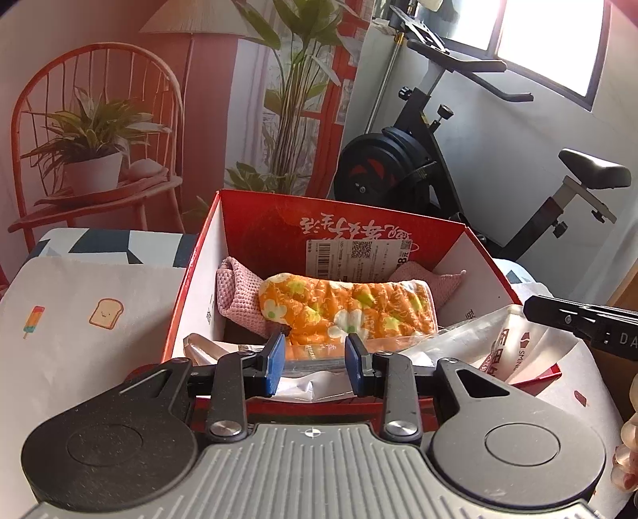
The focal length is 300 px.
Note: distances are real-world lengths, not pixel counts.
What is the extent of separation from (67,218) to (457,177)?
137.5 cm

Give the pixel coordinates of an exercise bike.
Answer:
(419, 160)

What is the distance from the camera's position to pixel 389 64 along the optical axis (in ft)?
3.724

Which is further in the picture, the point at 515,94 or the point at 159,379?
the point at 515,94

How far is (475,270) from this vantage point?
12.48 inches

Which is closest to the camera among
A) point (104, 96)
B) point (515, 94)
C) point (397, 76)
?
point (104, 96)

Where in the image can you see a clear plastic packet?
(311, 357)

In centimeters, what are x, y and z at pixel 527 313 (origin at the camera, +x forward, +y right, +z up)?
(16.9, 15.0, -3.1)

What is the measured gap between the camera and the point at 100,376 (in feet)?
0.777

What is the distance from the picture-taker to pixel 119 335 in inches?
11.02

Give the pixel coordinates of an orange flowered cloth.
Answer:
(351, 307)

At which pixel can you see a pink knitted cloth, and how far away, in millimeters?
(239, 300), 260 millimeters

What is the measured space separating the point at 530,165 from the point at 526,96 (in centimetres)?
26.3

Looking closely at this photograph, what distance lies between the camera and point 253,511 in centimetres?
3.7

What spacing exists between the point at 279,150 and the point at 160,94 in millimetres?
372

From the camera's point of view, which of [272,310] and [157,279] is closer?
[272,310]

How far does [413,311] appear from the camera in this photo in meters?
0.280

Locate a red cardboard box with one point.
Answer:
(399, 231)

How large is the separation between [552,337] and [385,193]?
1.002 meters

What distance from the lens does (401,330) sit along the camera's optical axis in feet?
0.886

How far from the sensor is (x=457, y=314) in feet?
1.038

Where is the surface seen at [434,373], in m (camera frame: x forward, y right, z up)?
(0.094, 0.042, -0.036)
